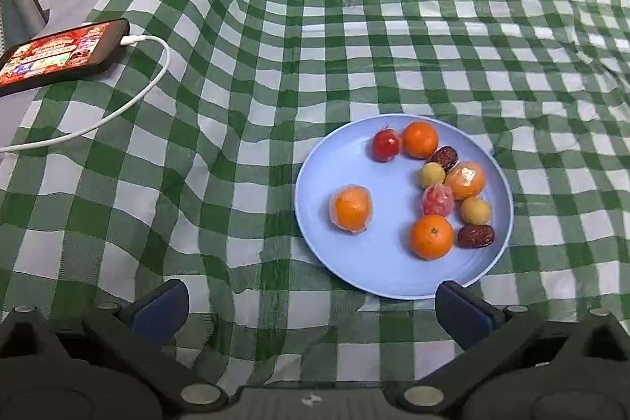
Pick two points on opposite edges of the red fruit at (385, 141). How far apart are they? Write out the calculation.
True size ≈ 3.2 cm
Edges: (385, 128), (385, 161)
Size in pixels = 161 - 128 = 33 px
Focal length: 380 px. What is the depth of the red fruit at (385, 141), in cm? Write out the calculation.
Distance from the camera = focal length × true size / size in pixels = 380 × 3.2 / 33 = 36.8 cm
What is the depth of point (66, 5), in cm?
34.4
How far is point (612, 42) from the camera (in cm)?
45.9
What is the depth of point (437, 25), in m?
0.508
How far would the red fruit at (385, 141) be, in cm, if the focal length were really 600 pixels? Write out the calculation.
Distance from the camera = focal length × true size / size in pixels = 600 × 3.2 / 33 = 58.2 cm
